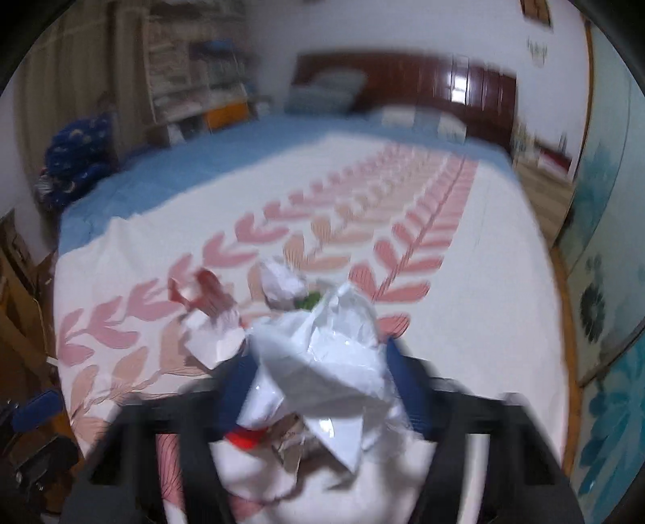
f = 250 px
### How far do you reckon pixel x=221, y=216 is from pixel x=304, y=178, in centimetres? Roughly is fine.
about 24 cm

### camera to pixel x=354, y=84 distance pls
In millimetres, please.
about 1388 mm

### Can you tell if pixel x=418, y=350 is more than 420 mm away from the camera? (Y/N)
N

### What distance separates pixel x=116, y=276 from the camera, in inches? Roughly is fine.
about 12 in

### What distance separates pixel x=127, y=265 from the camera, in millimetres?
about 332 mm

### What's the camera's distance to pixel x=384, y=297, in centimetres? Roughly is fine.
about 28 cm

